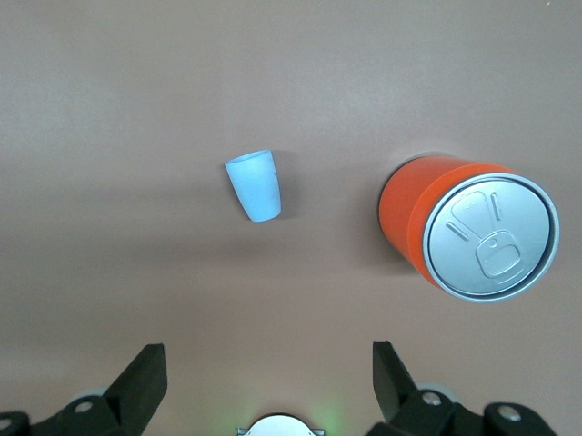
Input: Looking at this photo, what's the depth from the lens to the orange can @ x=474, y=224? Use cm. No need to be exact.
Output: 42 cm
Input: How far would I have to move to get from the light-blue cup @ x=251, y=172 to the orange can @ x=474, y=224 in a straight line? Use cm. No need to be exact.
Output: 31 cm
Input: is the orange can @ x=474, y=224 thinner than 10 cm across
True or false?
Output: false
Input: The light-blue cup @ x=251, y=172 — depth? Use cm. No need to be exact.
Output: 53 cm
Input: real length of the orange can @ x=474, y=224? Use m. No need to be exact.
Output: 0.25 m
